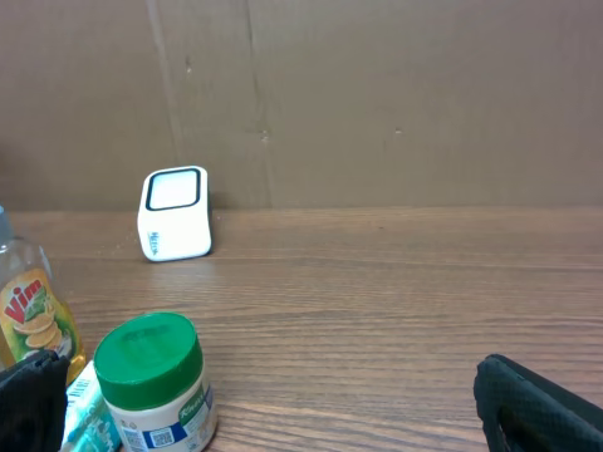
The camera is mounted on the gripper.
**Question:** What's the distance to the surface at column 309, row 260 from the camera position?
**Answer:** 19.8 in

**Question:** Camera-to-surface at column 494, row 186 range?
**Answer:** 23.2 in

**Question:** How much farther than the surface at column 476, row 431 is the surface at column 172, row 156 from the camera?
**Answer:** 14.4 in

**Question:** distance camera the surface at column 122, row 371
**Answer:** 9.4 in

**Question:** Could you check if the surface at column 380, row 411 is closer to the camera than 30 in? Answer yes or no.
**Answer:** Yes

